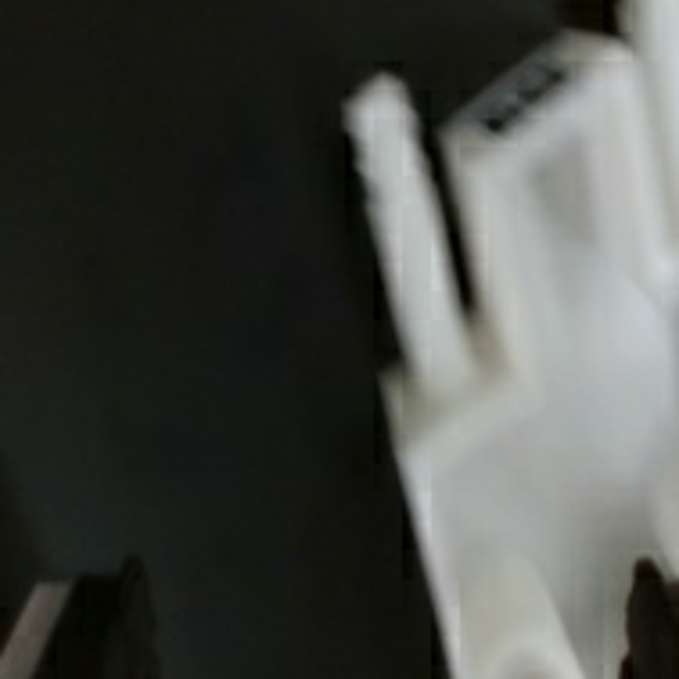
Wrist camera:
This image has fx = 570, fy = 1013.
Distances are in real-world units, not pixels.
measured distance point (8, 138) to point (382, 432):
11.1 cm
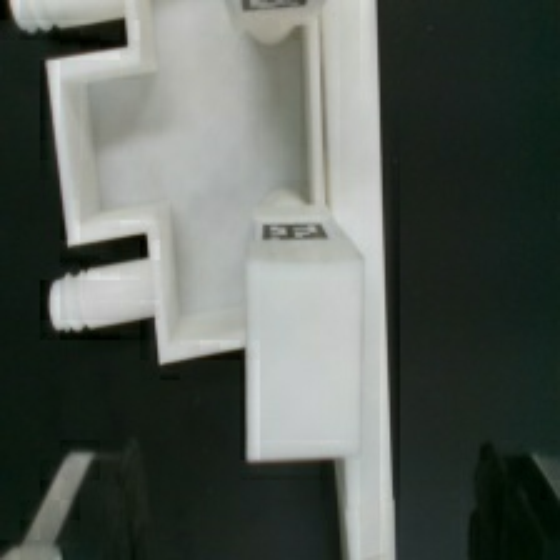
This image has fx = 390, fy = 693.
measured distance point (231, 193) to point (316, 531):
10.9 cm
